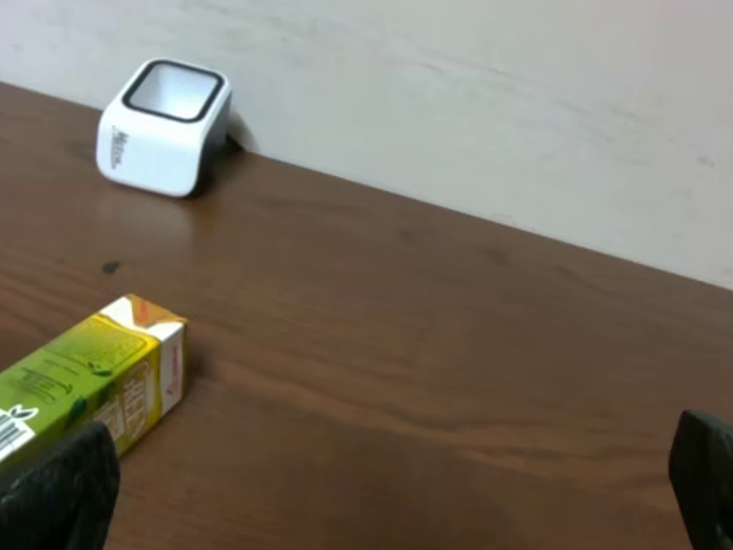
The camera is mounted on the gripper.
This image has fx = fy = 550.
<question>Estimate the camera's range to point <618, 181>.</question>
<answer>583 mm</answer>
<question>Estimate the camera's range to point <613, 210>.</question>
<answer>600 mm</answer>
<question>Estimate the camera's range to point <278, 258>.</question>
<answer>452 mm</answer>
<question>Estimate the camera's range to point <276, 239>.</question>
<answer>475 mm</answer>
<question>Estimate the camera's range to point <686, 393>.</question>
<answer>427 mm</answer>
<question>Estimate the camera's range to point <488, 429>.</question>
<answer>344 mm</answer>
